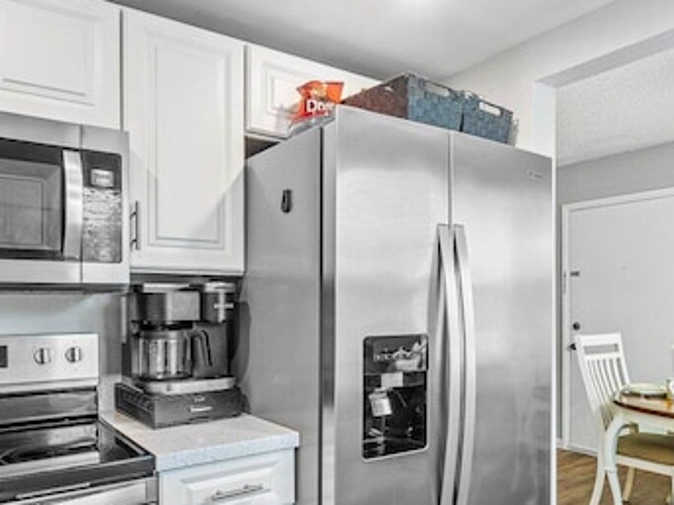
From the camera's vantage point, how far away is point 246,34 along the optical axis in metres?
2.32

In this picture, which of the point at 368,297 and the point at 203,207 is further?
the point at 203,207

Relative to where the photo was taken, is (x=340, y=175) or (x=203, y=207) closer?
(x=340, y=175)

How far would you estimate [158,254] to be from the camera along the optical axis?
1869 mm

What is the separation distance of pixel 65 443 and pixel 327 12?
161 centimetres

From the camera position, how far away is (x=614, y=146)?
4.52 metres

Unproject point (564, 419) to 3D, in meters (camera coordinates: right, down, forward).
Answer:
(1.91, 1.41, 4.91)

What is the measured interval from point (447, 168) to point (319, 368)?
71 centimetres

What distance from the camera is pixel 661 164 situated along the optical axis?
4.47 m

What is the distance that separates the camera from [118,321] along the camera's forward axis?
2.09 meters

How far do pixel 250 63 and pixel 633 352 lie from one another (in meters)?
3.75

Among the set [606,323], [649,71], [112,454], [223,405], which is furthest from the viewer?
[606,323]

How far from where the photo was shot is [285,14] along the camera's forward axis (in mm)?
2151

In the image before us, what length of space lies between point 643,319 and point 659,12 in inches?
122

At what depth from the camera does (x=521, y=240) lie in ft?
6.59

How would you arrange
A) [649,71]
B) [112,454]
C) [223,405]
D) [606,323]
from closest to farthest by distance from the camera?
[112,454] → [223,405] → [649,71] → [606,323]

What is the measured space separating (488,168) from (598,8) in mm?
693

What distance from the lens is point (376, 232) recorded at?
1.67 metres

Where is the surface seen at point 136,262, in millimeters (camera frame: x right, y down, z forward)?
(-617, 35, 1832)

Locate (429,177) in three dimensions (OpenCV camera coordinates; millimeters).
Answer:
(269, -212, 1772)

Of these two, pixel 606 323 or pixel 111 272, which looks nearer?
pixel 111 272

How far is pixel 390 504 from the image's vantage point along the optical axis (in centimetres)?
164

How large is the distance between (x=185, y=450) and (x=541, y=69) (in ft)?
5.93
